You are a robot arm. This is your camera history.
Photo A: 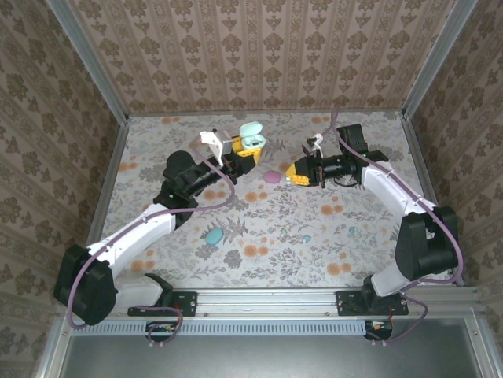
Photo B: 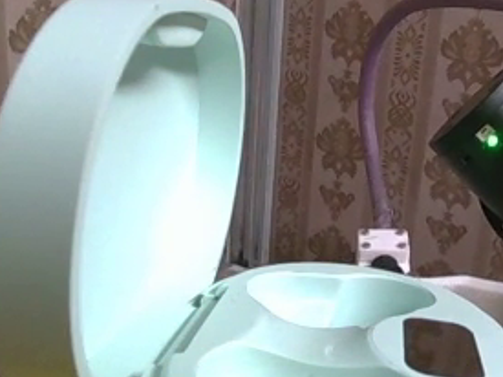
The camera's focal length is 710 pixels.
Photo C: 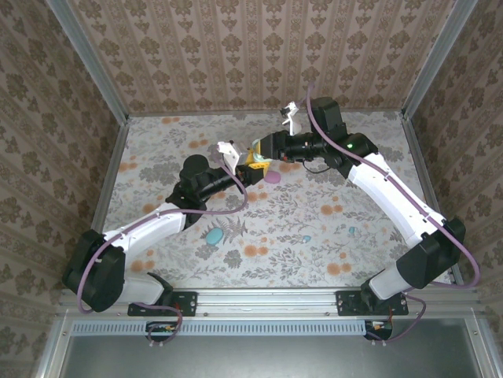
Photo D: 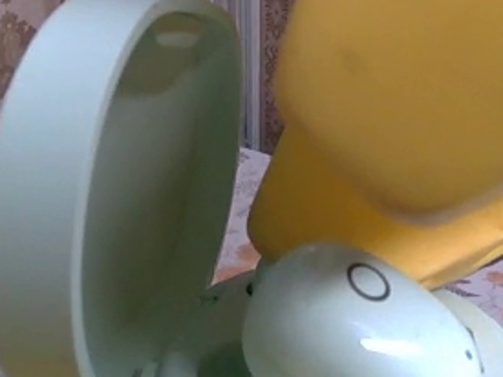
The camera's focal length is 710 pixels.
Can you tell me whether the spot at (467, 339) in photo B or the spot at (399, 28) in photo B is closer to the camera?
the spot at (467, 339) in photo B

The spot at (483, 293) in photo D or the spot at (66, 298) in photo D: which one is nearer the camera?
the spot at (66, 298) in photo D

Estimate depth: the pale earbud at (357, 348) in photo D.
approximately 5.5 cm

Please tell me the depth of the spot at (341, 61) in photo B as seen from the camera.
approximately 80.4 cm

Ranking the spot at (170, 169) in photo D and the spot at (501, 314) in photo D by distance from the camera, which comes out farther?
the spot at (501, 314) in photo D

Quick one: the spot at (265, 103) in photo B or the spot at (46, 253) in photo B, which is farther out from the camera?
the spot at (265, 103) in photo B

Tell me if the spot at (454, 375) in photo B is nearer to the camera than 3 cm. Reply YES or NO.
NO

